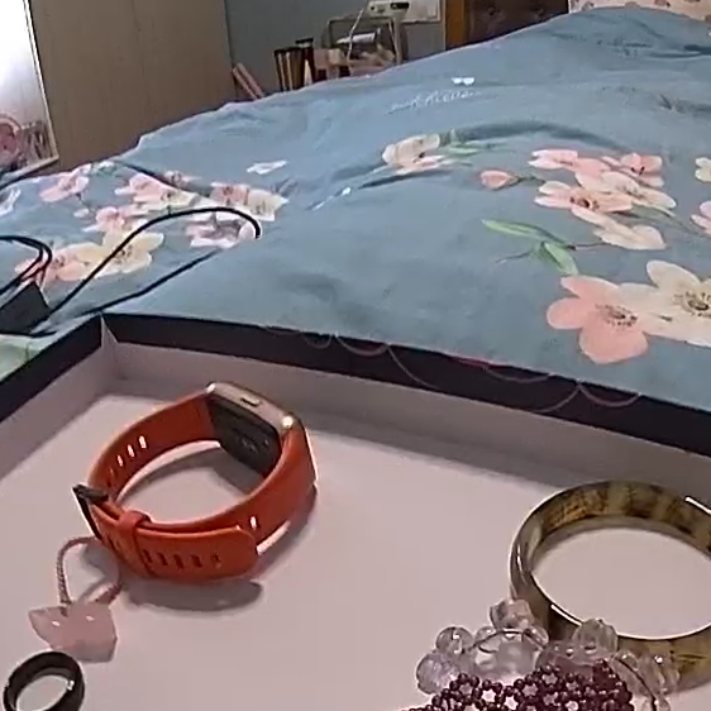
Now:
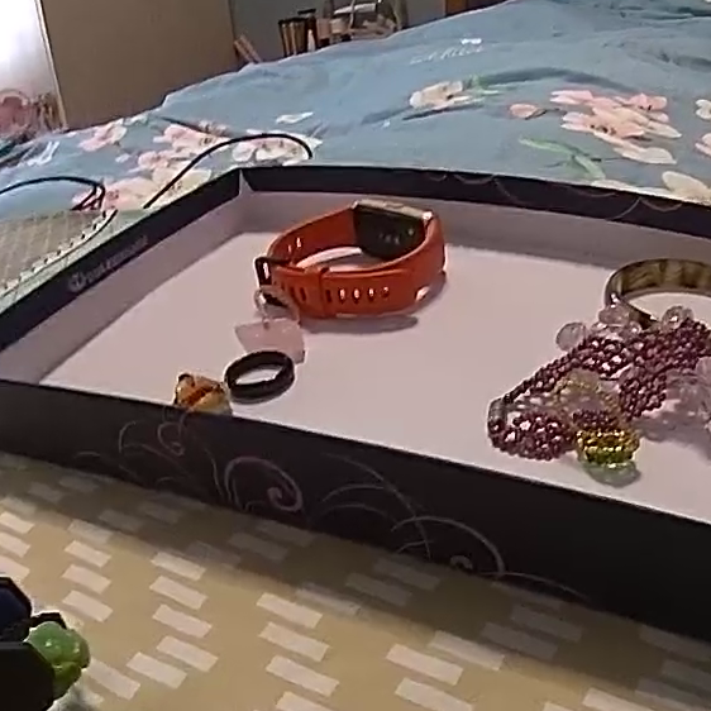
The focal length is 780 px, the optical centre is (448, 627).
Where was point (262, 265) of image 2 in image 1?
[78, 496]
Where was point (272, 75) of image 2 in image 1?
[249, 117]
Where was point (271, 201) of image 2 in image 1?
[139, 356]
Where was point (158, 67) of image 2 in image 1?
[148, 99]
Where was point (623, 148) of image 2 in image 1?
[604, 230]
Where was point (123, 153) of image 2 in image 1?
[82, 207]
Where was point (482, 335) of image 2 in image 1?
[338, 625]
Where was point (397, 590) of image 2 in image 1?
out of view
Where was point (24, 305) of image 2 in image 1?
out of view
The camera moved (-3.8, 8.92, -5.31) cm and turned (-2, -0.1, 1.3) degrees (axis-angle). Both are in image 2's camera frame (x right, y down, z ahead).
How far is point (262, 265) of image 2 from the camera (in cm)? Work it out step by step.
Match in image 1: (78, 496)
Lens distortion: too large to triangulate
Estimated depth ≈ 25.8 cm
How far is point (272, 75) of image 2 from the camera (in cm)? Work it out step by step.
Match in image 1: (249, 117)
Lens distortion: too large to triangulate
Estimated depth ≈ 104.5 cm
